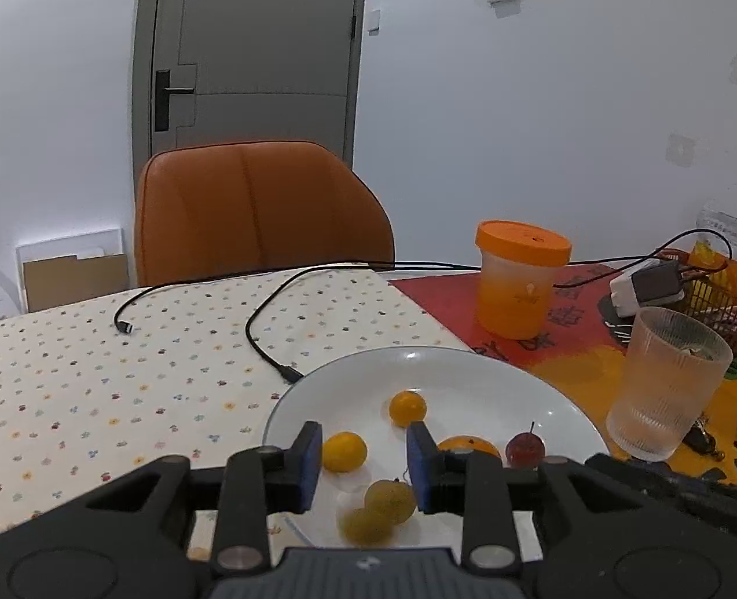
depth to the green-brown fruit located at column 389, row 500	7.4 in
the dotted table located at column 54, row 383 distance from viewpoint	11.4 in
the orange-lid cup located at column 520, row 282 z-depth	16.0 in
d(the green-brown fruit located at column 389, row 500, point column 283, row 66)	64.8 in
nearer to lens (the plate located at column 465, row 366 / point column 222, row 333)	the plate located at column 465, row 366
further back: point column 232, row 61 or point column 523, row 94	point column 232, row 61
